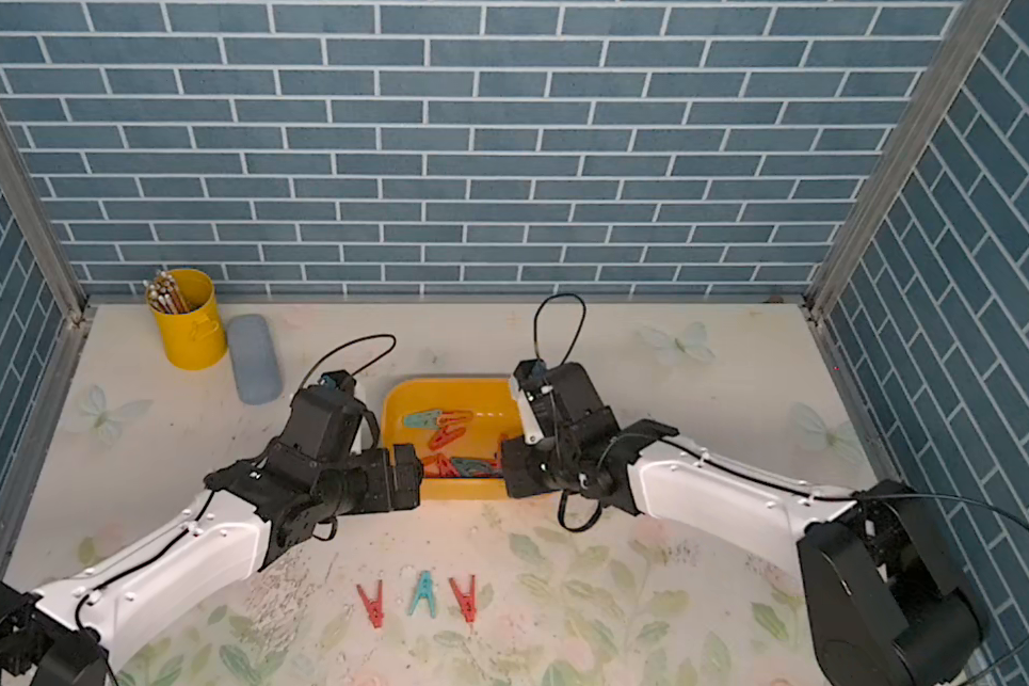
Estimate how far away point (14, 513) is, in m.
1.022
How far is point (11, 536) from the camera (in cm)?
99.8
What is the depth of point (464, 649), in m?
0.888
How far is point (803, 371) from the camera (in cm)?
116.1
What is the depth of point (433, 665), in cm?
87.7
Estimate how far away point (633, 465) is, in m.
0.661
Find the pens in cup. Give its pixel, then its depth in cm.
(162, 293), 100.0 cm
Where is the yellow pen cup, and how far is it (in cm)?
(194, 337), 107.7 cm
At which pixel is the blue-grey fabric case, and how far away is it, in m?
(255, 365), 1.120 m
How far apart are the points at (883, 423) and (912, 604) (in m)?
0.717
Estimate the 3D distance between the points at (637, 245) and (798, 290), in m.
0.296
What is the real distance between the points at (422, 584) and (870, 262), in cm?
81.8
